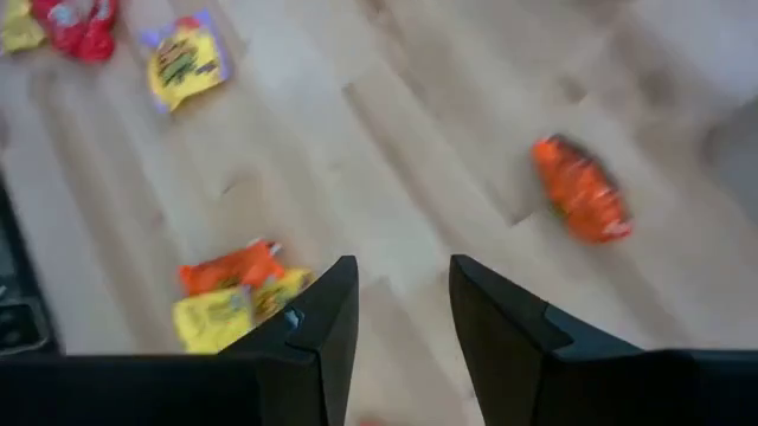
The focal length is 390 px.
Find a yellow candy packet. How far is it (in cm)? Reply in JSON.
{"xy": [187, 66], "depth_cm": 31.4}
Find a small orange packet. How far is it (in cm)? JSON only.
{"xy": [243, 268], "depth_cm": 27.0}
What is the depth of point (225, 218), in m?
0.30
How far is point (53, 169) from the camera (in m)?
0.36
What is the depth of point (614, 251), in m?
0.23
